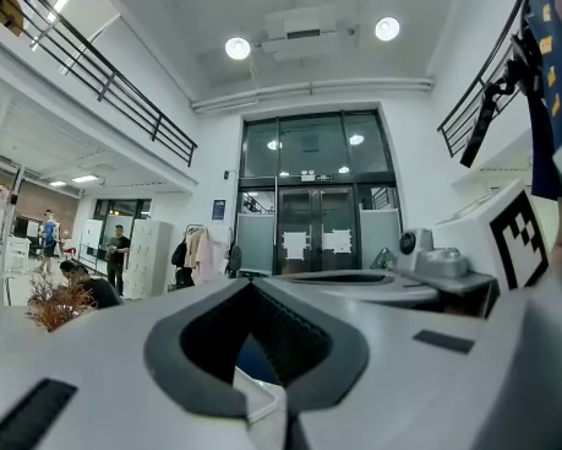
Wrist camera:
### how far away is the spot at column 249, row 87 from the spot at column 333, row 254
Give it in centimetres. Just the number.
448.8

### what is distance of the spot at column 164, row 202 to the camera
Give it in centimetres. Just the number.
404.7

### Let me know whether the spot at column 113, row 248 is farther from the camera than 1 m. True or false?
true

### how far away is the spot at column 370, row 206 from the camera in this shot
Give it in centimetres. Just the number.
382.2

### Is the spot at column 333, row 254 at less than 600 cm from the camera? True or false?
true

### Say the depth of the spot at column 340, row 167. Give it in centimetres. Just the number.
396.8

